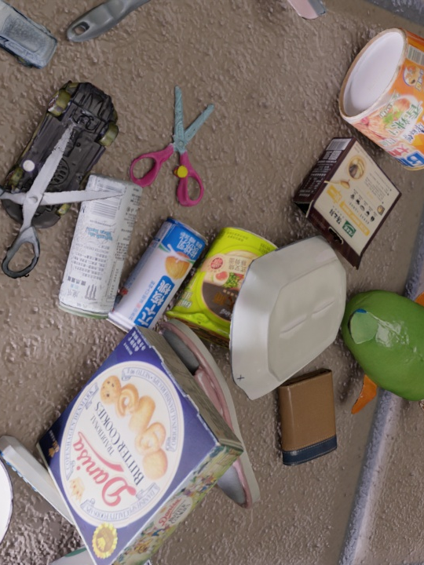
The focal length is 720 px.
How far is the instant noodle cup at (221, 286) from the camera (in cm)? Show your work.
Endpoints: (247, 230), (194, 330)
True size ≈ 13.0 cm
Size in pixels = √((247 − 194)² + (330 − 230)²) = 113 px
Distance from the camera = focal length × true size ÷ size in pixels = 720 × 13.0 ÷ 113 = 82.8 cm
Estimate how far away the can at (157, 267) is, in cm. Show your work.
Endpoints: (189, 226), (123, 331)
True size ≈ 13.7 cm
Size in pixels = √((189 − 123)² + (331 − 226)²) = 124 px
Distance from the camera = focal length × true size ÷ size in pixels = 720 × 13.7 ÷ 124 = 79.5 cm
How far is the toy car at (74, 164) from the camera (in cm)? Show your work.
Endpoints: (111, 99), (32, 224)
True size ≈ 14.9 cm
Size in pixels = √((111 − 32)² + (224 − 99)²) = 148 px
Distance from the camera = focal length × true size ÷ size in pixels = 720 × 14.9 ÷ 148 = 72.5 cm
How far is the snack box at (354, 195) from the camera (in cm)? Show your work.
Endpoints: (334, 138), (358, 267)
True size ≈ 16.5 cm
Size in pixels = √((358 − 334)² + (267 − 138)²) = 131 px
Distance from the camera = focal length × true size ÷ size in pixels = 720 × 16.5 ÷ 131 = 90.7 cm
